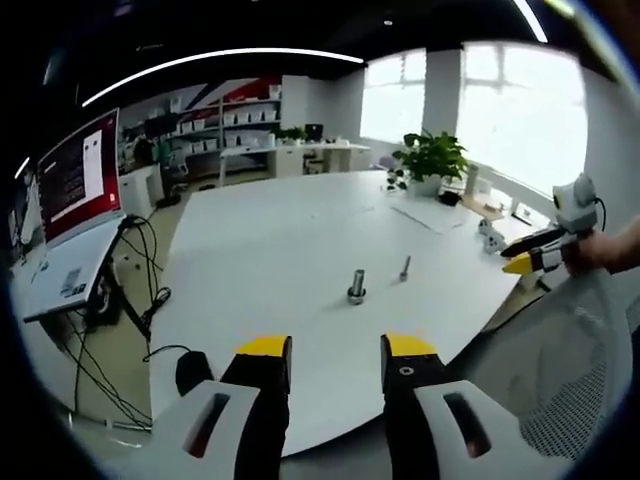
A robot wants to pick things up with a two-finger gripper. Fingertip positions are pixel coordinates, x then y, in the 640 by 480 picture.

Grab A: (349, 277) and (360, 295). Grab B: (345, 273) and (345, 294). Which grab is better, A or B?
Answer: A

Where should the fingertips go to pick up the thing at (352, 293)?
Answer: [[342, 284], [372, 287]]

